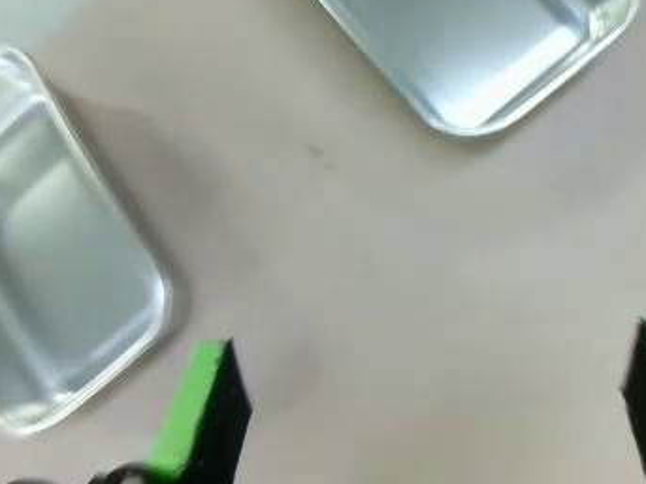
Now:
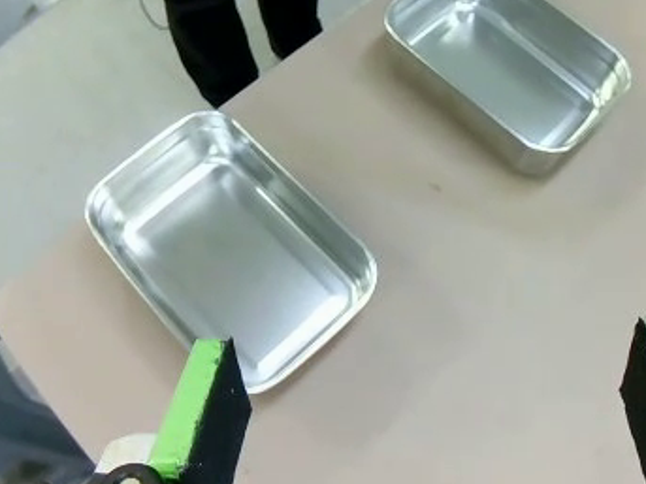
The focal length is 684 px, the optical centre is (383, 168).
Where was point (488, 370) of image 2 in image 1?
[347, 425]
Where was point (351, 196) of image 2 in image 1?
[201, 155]
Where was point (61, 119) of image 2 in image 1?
out of view
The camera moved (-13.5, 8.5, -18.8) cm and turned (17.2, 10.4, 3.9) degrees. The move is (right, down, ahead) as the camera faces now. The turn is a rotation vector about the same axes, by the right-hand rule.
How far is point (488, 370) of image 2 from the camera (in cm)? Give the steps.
In image 1: (347, 425)
Lens distortion: too large to triangulate
Depth by eye ≈ 45.8 cm
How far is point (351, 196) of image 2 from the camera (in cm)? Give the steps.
In image 1: (201, 155)
Lens distortion: small
Without the rotation = (201, 155) rotated by (-17.2, -10.4, -3.9) degrees = (54, 392)
Shift in x = 54 − 351 = -297 px
Pixels from centre = 54 − 383 = -329 px
Depth = (focal length × move right − pixels from centre × move ahead) ÷ shift = (684 × (-13.5) − (-329) × (-18.8)) ÷ (-297) = (-9234 − 6185.2) ÷ (-297) = -15419.2 ÷ (-297) = 51.9 cm
